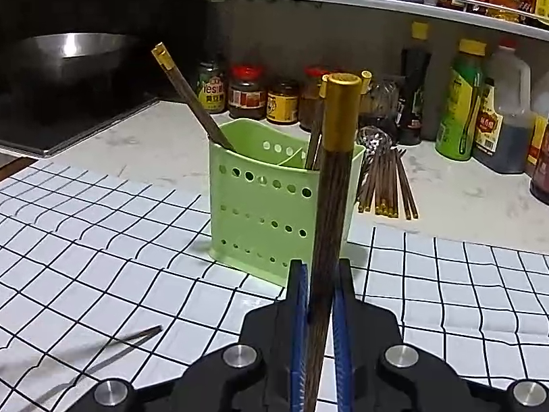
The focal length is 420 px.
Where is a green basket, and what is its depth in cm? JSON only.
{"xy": [261, 184], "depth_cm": 37.3}
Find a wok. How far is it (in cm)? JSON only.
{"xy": [55, 59], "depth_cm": 69.5}
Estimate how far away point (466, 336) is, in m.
0.35
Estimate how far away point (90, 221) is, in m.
0.45
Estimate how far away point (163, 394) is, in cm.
7.2
